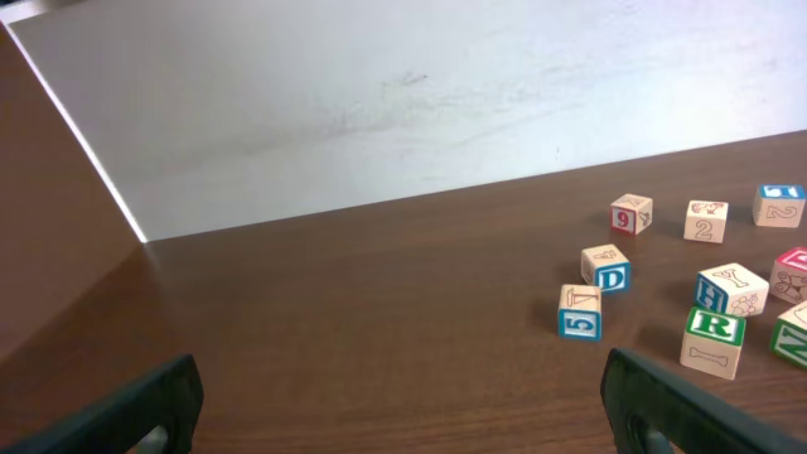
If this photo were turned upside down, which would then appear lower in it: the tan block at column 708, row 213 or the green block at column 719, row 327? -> The tan block.
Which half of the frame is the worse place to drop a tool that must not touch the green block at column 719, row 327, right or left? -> Right.
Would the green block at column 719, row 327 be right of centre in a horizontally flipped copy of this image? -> No.
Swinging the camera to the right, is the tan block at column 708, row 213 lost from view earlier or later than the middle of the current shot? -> Later.
